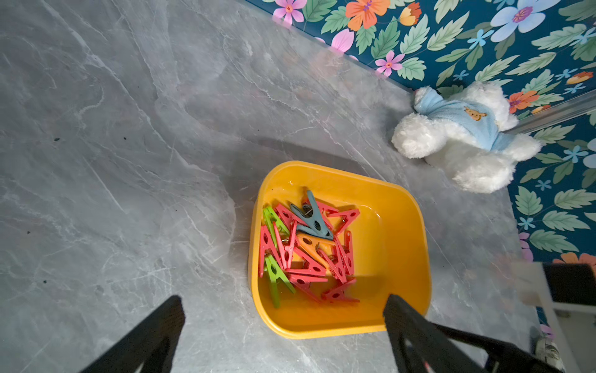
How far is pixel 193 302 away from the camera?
0.720 ft

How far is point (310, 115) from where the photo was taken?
0.348 metres

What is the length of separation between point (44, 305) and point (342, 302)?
0.983ft

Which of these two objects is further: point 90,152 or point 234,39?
point 234,39

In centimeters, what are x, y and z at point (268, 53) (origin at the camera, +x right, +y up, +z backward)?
(-3.4, 20.7, -34.6)

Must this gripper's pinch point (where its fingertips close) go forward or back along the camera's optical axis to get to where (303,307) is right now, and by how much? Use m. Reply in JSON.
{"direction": "forward", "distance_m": 0.150}

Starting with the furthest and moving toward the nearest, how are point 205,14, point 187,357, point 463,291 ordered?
1. point 463,291
2. point 205,14
3. point 187,357

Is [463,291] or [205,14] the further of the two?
[463,291]

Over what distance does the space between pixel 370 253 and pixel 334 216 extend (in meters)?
0.086

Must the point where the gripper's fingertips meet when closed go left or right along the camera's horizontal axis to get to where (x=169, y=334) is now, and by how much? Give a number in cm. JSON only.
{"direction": "left", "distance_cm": 4.4}

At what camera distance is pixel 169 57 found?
274mm

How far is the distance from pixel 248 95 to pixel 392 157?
0.290 metres

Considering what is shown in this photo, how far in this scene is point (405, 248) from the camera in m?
0.308

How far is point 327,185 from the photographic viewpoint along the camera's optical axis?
0.288 meters

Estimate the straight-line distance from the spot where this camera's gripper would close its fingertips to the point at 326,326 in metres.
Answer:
0.141

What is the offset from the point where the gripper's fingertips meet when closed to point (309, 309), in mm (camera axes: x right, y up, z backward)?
(25, -84, -150)

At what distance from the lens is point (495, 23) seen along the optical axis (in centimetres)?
38.3

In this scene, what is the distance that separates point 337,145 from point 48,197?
0.356 meters

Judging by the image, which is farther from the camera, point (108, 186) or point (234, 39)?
point (234, 39)

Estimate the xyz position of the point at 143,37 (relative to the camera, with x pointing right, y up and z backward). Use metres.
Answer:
(-0.186, 0.181, -0.267)

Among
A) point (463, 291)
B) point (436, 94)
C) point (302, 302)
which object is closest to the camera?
point (302, 302)

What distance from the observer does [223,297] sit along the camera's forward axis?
0.232 meters

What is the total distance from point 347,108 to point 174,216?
33.0 cm

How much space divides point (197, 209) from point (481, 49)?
601 millimetres

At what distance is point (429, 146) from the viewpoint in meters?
0.352

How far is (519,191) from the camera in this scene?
56.7cm

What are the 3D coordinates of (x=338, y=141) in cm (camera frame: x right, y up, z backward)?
(8.5, 7.3, -35.9)
